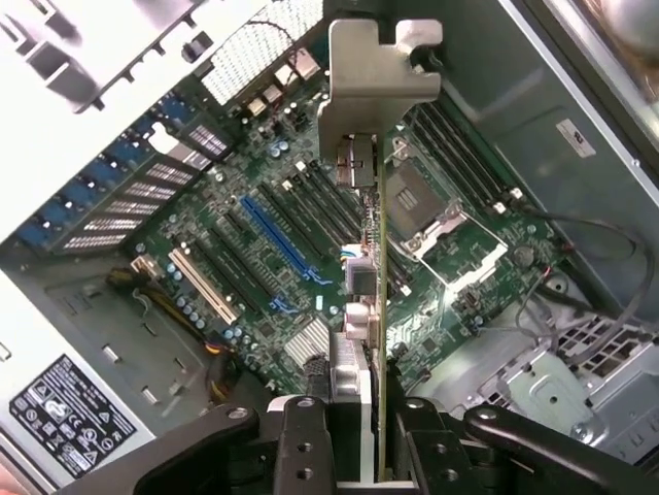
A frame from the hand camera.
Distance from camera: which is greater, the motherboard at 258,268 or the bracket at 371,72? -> The motherboard
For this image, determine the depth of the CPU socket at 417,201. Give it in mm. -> 383 mm
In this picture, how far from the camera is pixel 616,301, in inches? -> 15.3 in
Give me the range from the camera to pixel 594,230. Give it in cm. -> 33.6 cm
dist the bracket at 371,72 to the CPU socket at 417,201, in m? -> 0.300 m
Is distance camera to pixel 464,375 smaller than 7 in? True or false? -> False
